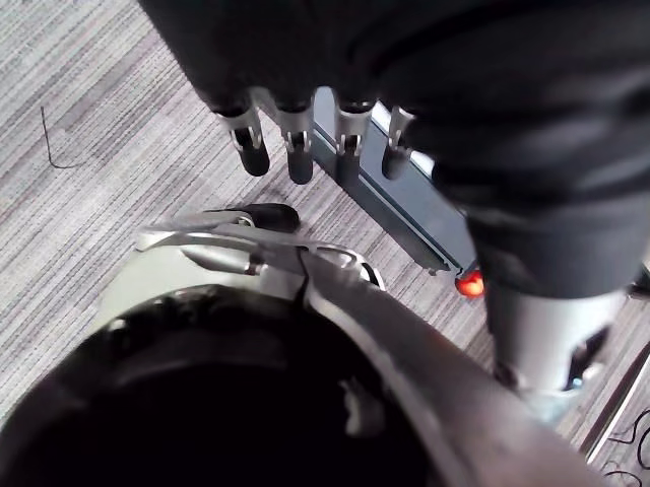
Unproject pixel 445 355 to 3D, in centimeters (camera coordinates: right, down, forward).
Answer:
(3.7, 3.4, 10.2)

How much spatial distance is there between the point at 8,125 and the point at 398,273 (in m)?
0.727

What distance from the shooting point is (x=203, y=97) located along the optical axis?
0.105 metres

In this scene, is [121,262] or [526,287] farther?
[121,262]

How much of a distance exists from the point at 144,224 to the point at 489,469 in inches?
23.79

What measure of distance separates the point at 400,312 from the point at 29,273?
64.7 cm

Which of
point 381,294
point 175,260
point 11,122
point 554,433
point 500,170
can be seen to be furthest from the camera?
point 11,122

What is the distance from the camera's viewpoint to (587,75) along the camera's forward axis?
0.045m

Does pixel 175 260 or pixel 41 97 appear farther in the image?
pixel 41 97

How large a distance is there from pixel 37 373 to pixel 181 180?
0.399 metres

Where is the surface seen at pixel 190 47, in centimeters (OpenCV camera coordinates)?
(-3.5, -5.0, 7.6)

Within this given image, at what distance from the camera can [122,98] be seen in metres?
0.529

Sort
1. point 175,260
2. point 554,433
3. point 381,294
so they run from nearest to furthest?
point 554,433, point 381,294, point 175,260

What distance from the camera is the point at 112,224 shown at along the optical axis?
1.739 feet

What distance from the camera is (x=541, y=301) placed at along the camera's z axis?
76 mm

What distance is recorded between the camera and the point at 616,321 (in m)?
0.774

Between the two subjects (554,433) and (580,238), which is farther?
(554,433)

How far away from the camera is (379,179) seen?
0.479 m

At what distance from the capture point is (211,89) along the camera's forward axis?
0.095 metres

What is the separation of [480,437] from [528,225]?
5.7cm

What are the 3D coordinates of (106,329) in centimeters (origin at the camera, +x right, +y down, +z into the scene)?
(-10.1, 3.4, 13.6)

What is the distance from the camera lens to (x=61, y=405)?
10.9 cm
